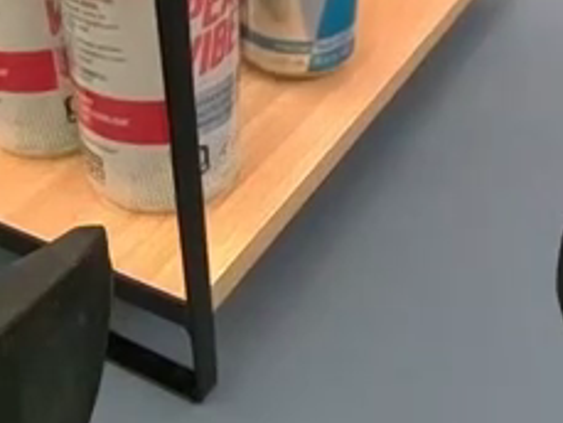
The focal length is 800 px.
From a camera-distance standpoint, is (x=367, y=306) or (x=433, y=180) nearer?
(x=367, y=306)

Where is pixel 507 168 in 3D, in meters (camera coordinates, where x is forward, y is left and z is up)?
(0.406, -0.114, 0.022)

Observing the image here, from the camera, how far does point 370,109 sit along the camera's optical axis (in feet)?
1.147

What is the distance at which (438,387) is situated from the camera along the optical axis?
0.976ft

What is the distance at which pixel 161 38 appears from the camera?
19.7 centimetres

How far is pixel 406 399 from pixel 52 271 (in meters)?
0.223

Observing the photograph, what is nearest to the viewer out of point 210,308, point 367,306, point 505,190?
point 210,308

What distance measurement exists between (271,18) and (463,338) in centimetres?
15.0

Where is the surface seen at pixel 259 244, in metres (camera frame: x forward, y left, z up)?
(0.283, 0.008, -0.011)

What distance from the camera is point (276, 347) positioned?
0.310 metres

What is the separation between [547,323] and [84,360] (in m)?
0.264

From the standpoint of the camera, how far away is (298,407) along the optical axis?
0.947 feet

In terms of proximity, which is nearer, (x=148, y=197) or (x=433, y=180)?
(x=148, y=197)

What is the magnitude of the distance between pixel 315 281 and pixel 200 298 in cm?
8.9

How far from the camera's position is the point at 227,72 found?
10.38 inches

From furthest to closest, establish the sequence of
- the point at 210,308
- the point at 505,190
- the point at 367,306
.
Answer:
the point at 505,190 > the point at 367,306 > the point at 210,308

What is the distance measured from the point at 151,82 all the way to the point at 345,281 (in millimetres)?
134

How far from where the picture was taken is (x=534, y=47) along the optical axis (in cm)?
51.5

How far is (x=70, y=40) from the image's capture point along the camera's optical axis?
0.254 m

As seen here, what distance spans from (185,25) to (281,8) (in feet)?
0.446

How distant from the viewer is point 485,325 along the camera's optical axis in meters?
0.321

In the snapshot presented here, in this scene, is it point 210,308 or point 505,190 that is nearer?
point 210,308

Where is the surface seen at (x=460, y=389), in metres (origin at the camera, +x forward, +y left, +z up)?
(0.297, -0.064, -0.064)
